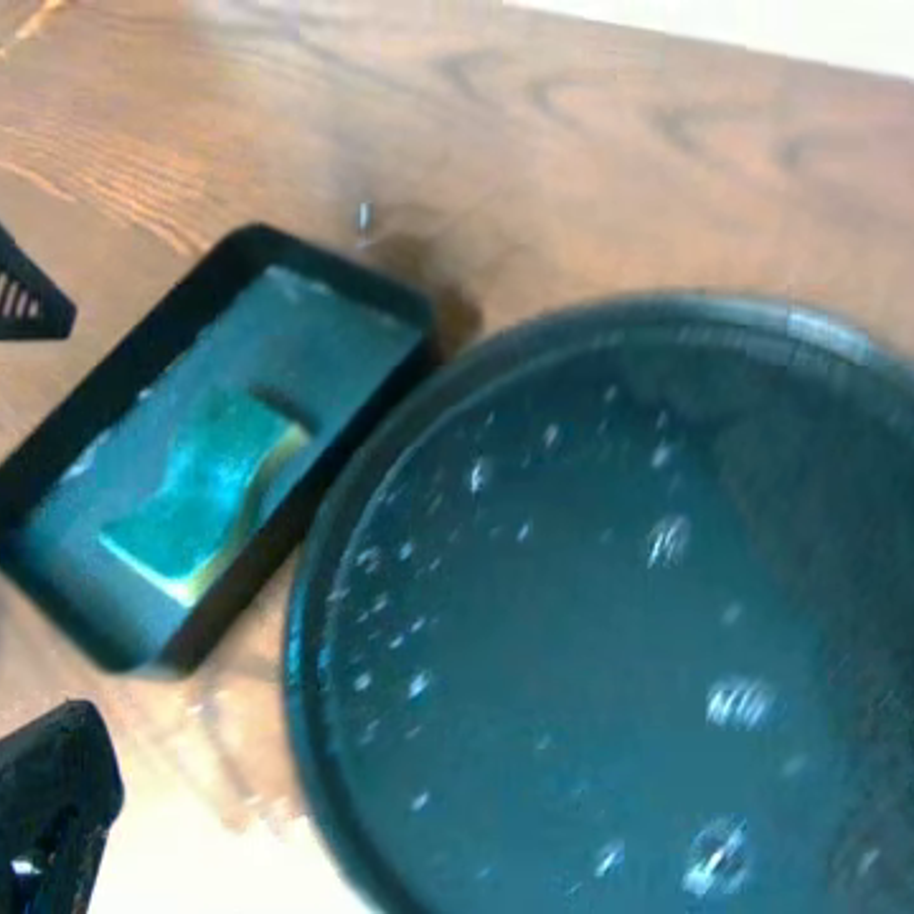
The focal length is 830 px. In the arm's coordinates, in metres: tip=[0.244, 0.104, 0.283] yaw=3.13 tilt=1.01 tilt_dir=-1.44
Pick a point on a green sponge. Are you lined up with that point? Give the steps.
Green sponge: at (211, 483)
Spot straight below the gripper: below the image
Gap right in the image ~ -0.229 m
Gap up in the image ~ 0.214 m
Image right, in the arm's axes = (cos(yaw), sin(yaw)) = (cos(3.13), sin(3.13)) = (-1.000, 0.012)
Image up, in the arm's axes = (-sin(yaw), cos(yaw)) = (-0.012, -1.000)
Move = gap right * image right + gap up * image up = -0.229 * (-1.000, 0.012) + 0.214 * (-0.012, -1.000) = (0.226, -0.217) m
Target = tip + move = (0.244, 0.104) + (0.226, -0.217) = (0.470, -0.113) m
Distance to move = sqrt(0.226**2 + (-0.217)**2) = 0.313 m
Lined up (within 0.02 m)? 0.313 >= 0.02, so no
